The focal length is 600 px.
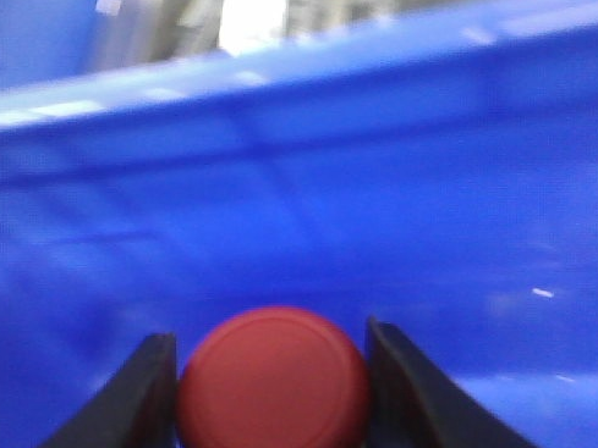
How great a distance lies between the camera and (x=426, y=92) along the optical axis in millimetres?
148

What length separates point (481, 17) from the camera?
145 mm

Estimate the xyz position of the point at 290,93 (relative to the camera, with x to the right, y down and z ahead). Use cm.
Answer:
(-0.2, -3.3, 15.3)

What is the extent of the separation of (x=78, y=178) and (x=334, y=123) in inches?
3.41

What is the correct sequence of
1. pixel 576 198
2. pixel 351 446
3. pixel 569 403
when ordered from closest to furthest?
pixel 351 446 → pixel 576 198 → pixel 569 403

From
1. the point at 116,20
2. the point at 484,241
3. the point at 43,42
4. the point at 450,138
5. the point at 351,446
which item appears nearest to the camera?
the point at 351,446

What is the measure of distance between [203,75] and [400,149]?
0.059m

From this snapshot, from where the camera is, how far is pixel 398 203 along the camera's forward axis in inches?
7.65

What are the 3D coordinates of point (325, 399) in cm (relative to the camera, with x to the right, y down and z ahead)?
(0.5, 3.2, 10.9)

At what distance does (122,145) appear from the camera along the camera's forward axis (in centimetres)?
17.3

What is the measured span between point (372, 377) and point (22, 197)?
14.8cm

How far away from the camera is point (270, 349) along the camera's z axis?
116mm

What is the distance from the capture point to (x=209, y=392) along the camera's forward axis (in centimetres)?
11.2

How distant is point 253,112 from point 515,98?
65 mm

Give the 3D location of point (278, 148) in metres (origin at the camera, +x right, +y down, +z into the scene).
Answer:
(-0.006, -0.022, 0.171)

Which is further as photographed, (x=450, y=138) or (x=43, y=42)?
(x=43, y=42)

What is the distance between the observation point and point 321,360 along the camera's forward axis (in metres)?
0.114

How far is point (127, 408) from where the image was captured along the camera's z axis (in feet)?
0.279

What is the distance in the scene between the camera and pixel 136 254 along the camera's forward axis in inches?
9.34

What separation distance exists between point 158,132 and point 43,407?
162 millimetres

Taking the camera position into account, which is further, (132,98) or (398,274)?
(398,274)

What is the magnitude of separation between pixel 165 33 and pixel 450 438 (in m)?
0.393
